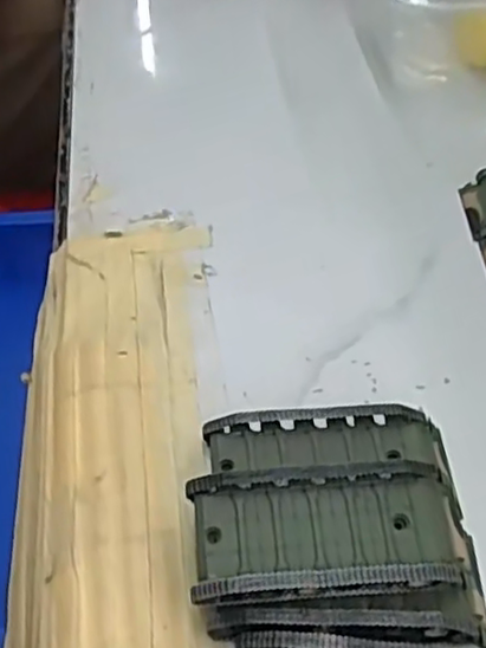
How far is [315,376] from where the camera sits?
35.2 centimetres

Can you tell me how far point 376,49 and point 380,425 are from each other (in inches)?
10.97

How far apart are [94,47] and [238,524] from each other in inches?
14.88

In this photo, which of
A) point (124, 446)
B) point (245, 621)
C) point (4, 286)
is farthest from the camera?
point (4, 286)

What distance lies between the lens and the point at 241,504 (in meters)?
0.276

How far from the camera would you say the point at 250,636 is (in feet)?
0.848

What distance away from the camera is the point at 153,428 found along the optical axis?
32.5 centimetres

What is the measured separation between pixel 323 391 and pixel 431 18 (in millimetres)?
274

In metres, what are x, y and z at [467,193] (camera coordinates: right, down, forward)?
(0.123, -0.071, 0.436)

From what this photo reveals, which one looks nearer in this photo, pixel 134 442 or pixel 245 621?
pixel 245 621

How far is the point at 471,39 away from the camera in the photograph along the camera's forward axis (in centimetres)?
50.0

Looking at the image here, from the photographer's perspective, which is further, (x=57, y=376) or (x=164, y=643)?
(x=57, y=376)

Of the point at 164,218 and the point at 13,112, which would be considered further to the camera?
the point at 13,112

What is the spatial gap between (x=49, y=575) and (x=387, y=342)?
0.184m

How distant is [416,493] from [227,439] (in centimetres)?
7.9

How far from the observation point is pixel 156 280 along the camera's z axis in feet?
1.265

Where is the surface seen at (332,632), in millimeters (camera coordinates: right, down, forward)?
(30, 103, 255)

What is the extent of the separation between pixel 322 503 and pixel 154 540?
6.5cm

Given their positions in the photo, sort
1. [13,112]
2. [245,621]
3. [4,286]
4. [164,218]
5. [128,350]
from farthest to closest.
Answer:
1. [13,112]
2. [4,286]
3. [164,218]
4. [128,350]
5. [245,621]

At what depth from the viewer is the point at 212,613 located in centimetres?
27.0

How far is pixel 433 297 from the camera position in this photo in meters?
0.387

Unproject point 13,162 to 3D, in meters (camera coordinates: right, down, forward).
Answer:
(-0.267, -0.186, 0.907)

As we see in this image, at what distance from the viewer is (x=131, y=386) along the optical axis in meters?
0.338
